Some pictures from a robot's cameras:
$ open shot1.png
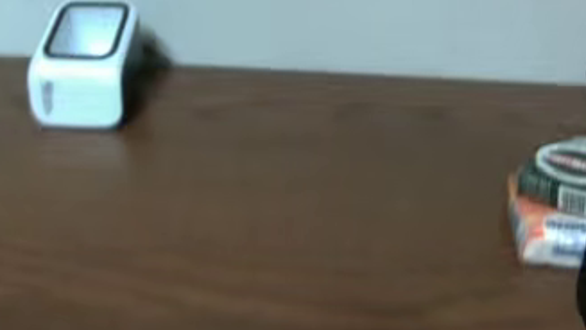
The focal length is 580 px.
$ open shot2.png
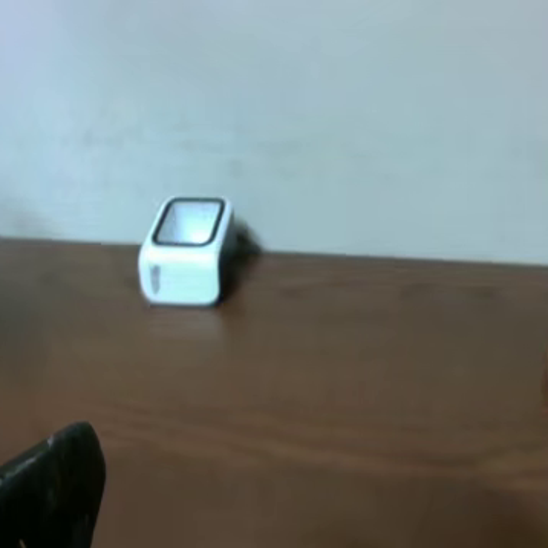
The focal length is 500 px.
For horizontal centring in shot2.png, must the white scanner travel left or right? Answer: Right
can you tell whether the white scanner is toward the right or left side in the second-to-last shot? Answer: Left
